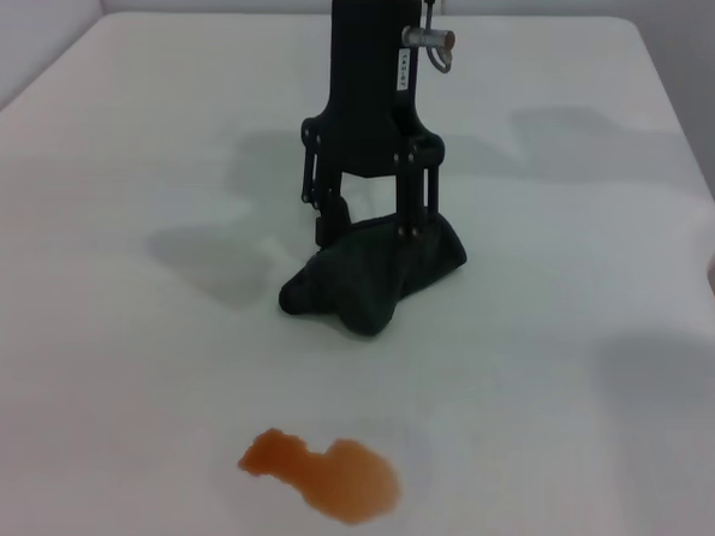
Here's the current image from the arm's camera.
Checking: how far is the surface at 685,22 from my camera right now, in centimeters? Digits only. 81.9
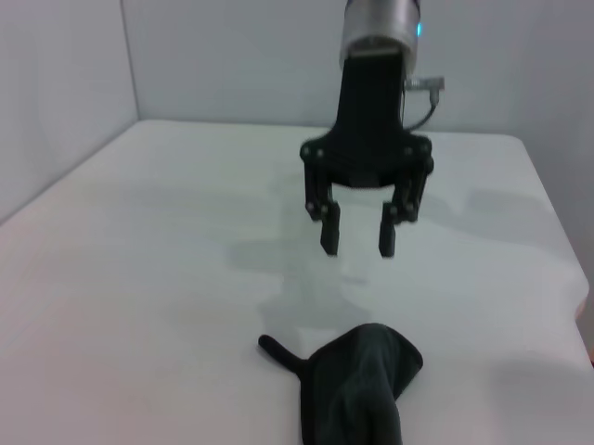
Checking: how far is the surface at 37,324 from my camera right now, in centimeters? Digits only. 47.2
